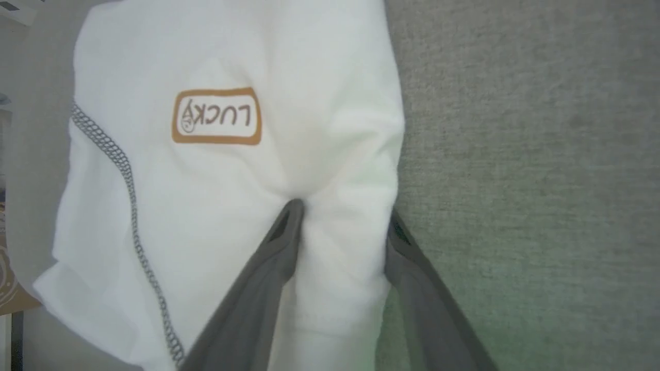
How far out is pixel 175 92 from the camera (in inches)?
6.09

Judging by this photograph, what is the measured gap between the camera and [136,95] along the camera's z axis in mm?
164

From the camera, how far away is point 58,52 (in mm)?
221
